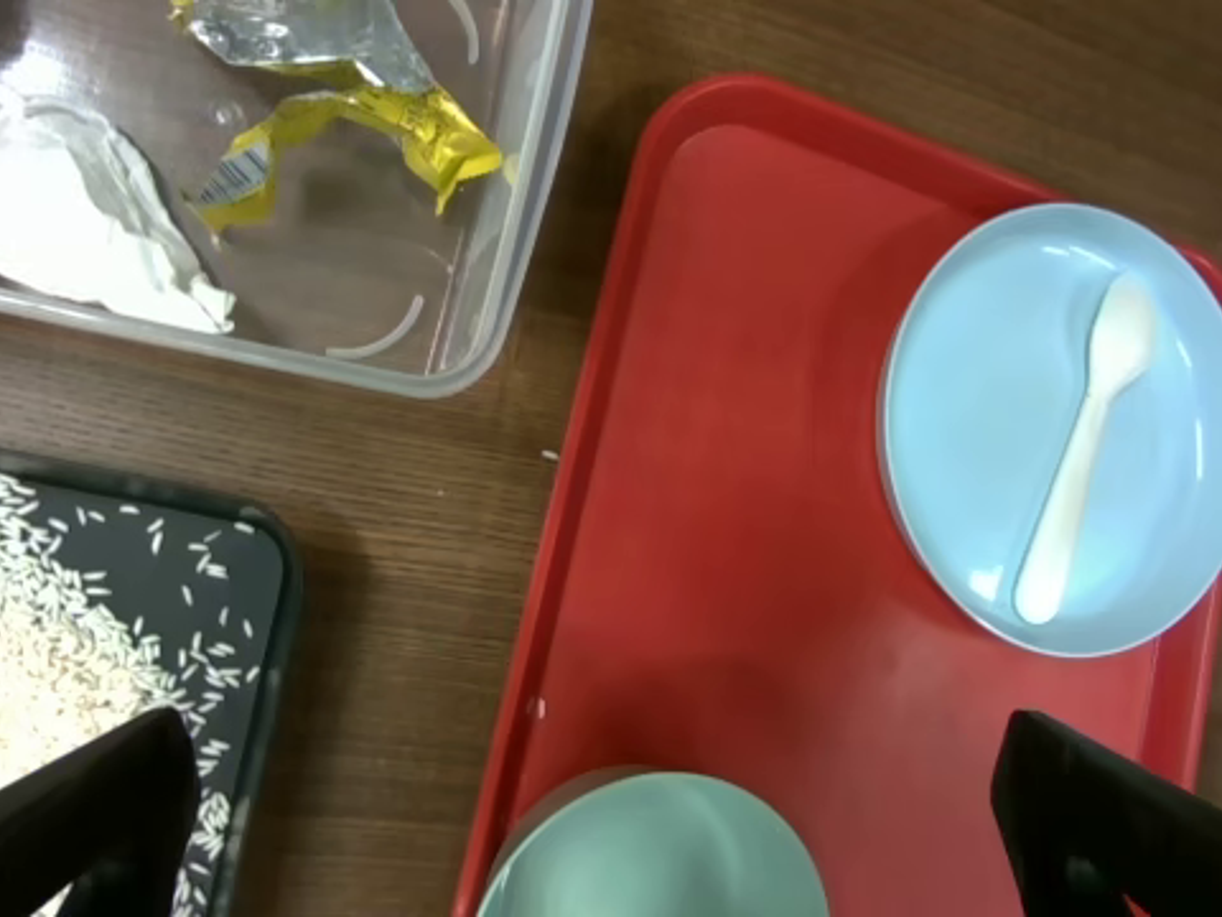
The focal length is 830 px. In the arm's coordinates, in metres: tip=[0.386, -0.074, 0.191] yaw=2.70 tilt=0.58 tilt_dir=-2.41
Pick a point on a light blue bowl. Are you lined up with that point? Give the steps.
Light blue bowl: at (653, 854)
Spot straight below the gripper: (455, 597)
Gap right in the image ≈ 0.071 m
Gap up in the image ≈ -0.091 m
Image right, in the arm's axes = (cos(yaw), sin(yaw)) = (cos(2.70), sin(2.70)) = (-0.904, 0.427)
Image up, in the arm's axes = (-sin(yaw), cos(yaw)) = (-0.427, -0.904)
Move = gap right × image right + gap up × image up = 0.071 × (-0.904, 0.427) + (-0.091) × (-0.427, -0.904) = (-0.025, 0.113) m
New position = tip + move = (0.386, -0.074) + (-0.025, 0.113) = (0.361, 0.039) m
Length of the move = √((-0.025)² + 0.113²) = 0.116 m
Lined up (within 0.02 m)? 0.116 ≥ 0.02, so no
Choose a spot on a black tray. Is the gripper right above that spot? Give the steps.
Black tray: at (255, 574)
Spot straight below the gripper: (455, 597)
Gap right in the image ≈ -0.066 m
Gap up in the image ≈ 0.009 m
Image right, in the arm's axes = (cos(yaw), sin(yaw)) = (cos(2.70), sin(2.70)) = (-0.904, 0.427)
Image up, in the arm's axes = (-sin(yaw), cos(yaw)) = (-0.427, -0.904)
Move = gap right × image right + gap up × image up = -0.066 × (-0.904, 0.427) + 0.009 × (-0.427, -0.904) = (0.056, -0.036) m
New position = tip + move = (0.386, -0.074) + (0.056, -0.036) = (0.442, -0.110) m
Length of the move = √(0.056² + (-0.036)²) = 0.067 m
Lined up (within 0.02 m)? 0.067 ≥ 0.02, so no
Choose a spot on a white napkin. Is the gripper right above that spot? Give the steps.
White napkin: at (67, 217)
Spot straight below the gripper: (455, 597)
Gap right in the image ≈ -0.116 m
Gap up in the image ≈ 0.113 m
Image right, in the arm's axes = (cos(yaw), sin(yaw)) = (cos(2.70), sin(2.70)) = (-0.904, 0.427)
Image up, in the arm's axes = (-sin(yaw), cos(yaw)) = (-0.427, -0.904)
Move = gap right × image right + gap up × image up = -0.116 × (-0.904, 0.427) + 0.113 × (-0.427, -0.904) = (0.057, -0.152) m
New position = tip + move = (0.386, -0.074) + (0.057, -0.152) = (0.443, -0.226) m
Length of the move = √(0.057² + (-0.152)²) = 0.162 m
Lined up (within 0.02 m)? 0.162 ≥ 0.02, so no
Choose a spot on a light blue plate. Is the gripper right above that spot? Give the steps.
Light blue plate: at (1067, 421)
Spot straight below the gripper: (455, 597)
Gap right in the image ≈ 0.257 m
Gap up in the image ≈ 0.073 m
Image right, in the arm's axes = (cos(yaw), sin(yaw)) = (cos(2.70), sin(2.70)) = (-0.904, 0.427)
Image up, in the arm's axes = (-sin(yaw), cos(yaw)) = (-0.427, -0.904)
Move = gap right × image right + gap up × image up = 0.257 × (-0.904, 0.427) + 0.073 × (-0.427, -0.904) = (-0.263, 0.044) m
New position = tip + move = (0.386, -0.074) + (-0.263, 0.044) = (0.123, -0.030) m
Length of the move = √((-0.263)² + 0.044²) = 0.267 m
Lined up (within 0.02 m)? 0.267 ≥ 0.02, so no
